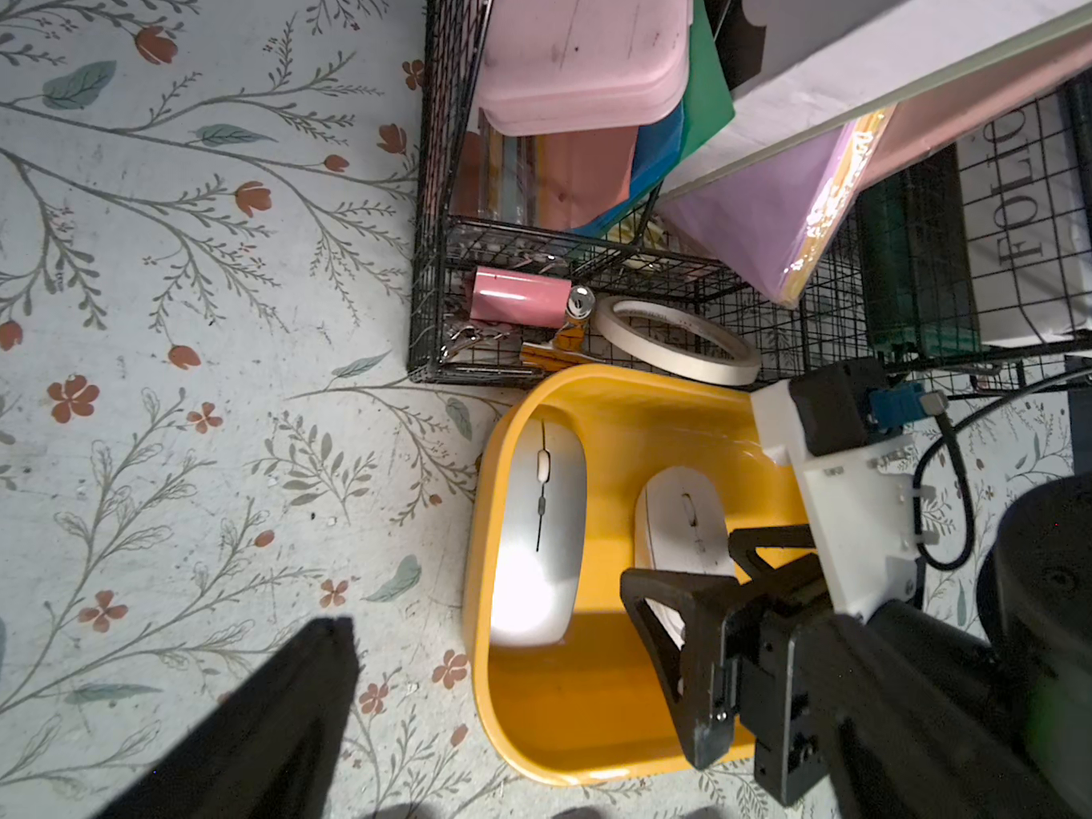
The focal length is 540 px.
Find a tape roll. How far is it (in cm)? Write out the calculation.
Location: (737, 369)
Edges: (595, 312), (758, 371)
Apparent span = sqrt((758 - 595)^2 + (371 - 312)^2) = 173 px
True span ≈ 8.6 cm
Depth = focal length * true span / apparent span = 540 * 8.6 / 173 = 26.8 cm
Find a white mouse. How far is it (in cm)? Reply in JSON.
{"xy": [539, 533], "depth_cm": 26.3}
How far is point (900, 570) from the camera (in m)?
0.198
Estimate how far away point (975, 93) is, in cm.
18.3
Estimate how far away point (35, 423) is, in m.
0.212
